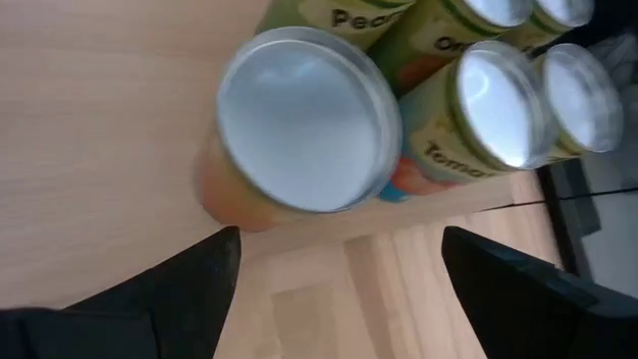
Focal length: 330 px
pixel (267, 311) range from camera = 9.0 in
camera range gap pixel (535, 238) over the Pineapple can seen at (302, 129) = 10.2 in
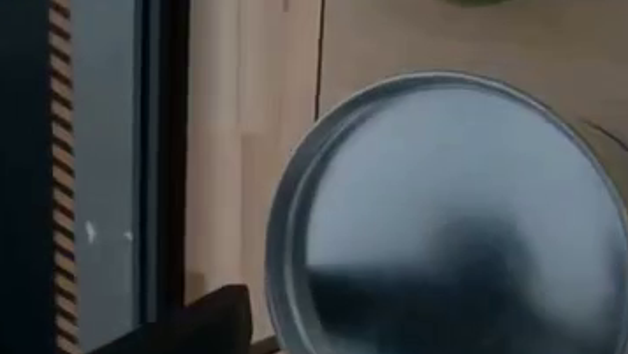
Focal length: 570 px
pixel (213, 330) range from camera = 3.5 in
camera range gap pixel (106, 117) over the bluish can seen at (456, 258) = 10.0 in
